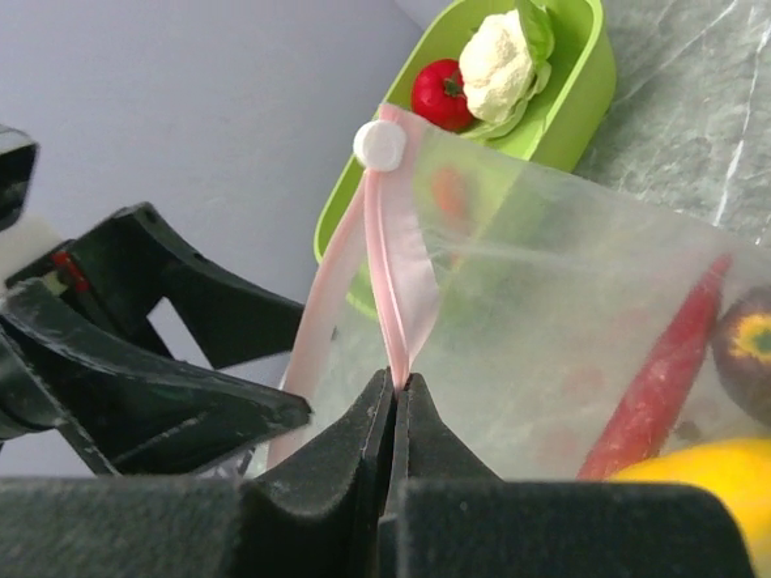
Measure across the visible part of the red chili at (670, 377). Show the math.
Real size ~ 2.6 cm
Edge pixels: (645, 362), (690, 389)
Size in pixels = sqrt((690 - 645)**2 + (389 - 362)**2) = 52 px
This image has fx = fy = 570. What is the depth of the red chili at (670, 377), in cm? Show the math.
Depth = focal length * real size / size in pixels = 570 * 2.6 / 52 = 28.5 cm
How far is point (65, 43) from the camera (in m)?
0.598
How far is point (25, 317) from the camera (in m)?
0.203
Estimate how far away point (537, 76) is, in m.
0.563
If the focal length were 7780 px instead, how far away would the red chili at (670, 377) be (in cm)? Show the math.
Depth = focal length * real size / size in pixels = 7780 * 2.6 / 52 = 389.0 cm
